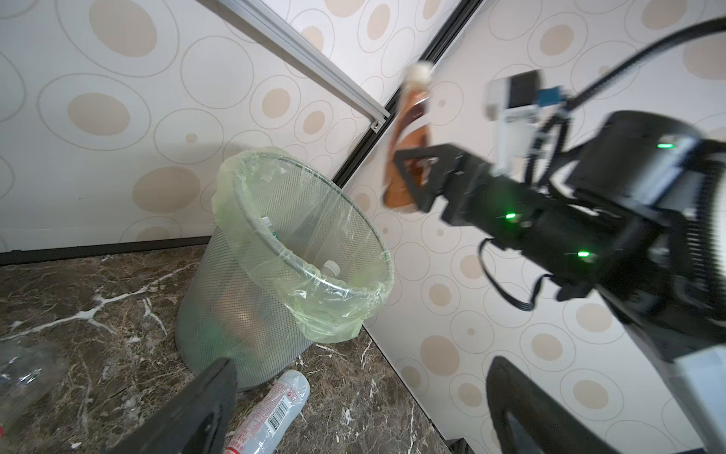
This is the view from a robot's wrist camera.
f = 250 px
Q: As a shutter curtain closes across the frame starting from the left, which is hidden last, the brown-wrapped bottle @ (408, 129) or the red-capped bottle @ (267, 416)?
A: the brown-wrapped bottle
Q: Suppose the image is mirrored top-to-bottom; is the brown-wrapped bottle @ (408, 129) then positioned lower in it than the red-capped bottle @ (267, 416)?
A: yes
Q: After mirroring the image horizontally, which of the two has the larger x coordinate, the brown-wrapped bottle @ (408, 129) or the red-capped bottle @ (267, 416)?
A: the red-capped bottle
